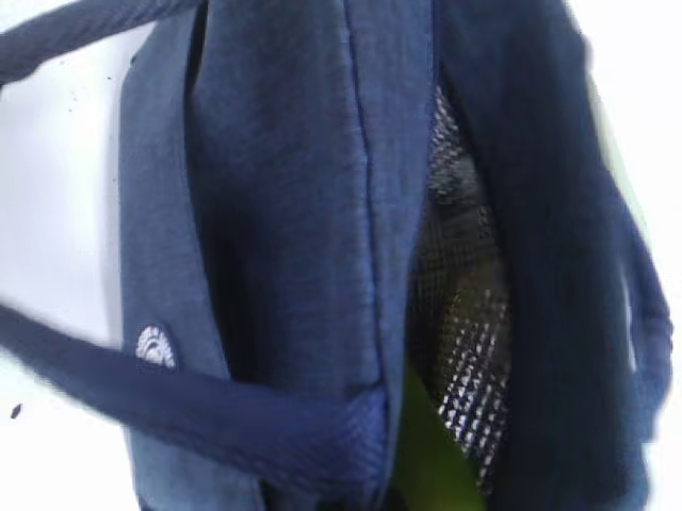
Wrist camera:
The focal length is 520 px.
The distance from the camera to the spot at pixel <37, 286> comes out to 273 mm.
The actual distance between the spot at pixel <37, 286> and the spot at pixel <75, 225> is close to 37 mm.
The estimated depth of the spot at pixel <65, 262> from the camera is 275 mm.
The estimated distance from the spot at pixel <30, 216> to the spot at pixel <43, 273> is 30 mm.
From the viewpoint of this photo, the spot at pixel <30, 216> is 271 mm away.
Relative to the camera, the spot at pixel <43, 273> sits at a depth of 273 mm.
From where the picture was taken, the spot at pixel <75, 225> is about 275 mm away.
